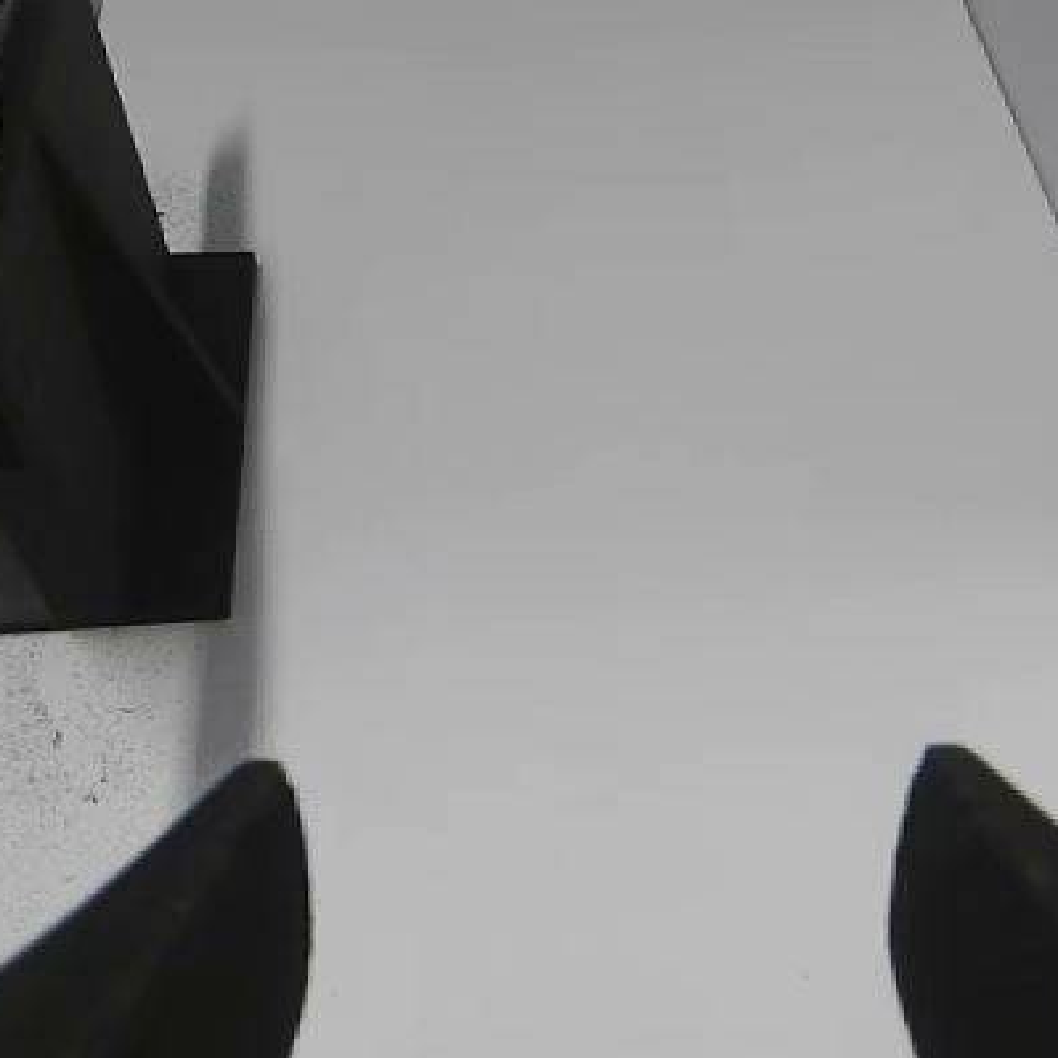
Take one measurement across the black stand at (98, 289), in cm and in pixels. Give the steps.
Real size ~ 17.1 cm
Opposite edges: (71, 627), (115, 85)
Size in the image = sqrt((115 - 71)**2 + (627 - 85)**2) = 544 px
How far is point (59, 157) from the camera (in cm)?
34.3
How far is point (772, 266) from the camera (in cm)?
48.0
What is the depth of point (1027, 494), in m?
0.426
